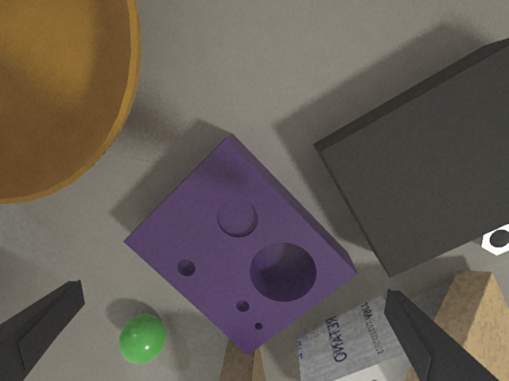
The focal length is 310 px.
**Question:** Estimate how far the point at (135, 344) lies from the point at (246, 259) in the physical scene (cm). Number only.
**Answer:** 10

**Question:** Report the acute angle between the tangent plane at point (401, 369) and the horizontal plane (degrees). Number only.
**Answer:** 0

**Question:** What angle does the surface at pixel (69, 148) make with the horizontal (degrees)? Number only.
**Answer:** 47

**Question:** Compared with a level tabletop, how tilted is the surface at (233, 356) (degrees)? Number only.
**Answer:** 90

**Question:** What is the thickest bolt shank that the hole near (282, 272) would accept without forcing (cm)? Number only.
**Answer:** 4

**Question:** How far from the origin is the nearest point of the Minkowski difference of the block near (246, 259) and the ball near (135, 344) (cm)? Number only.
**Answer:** 4

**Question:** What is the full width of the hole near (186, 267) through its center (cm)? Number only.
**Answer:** 1

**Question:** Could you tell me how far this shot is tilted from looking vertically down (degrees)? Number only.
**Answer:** 16

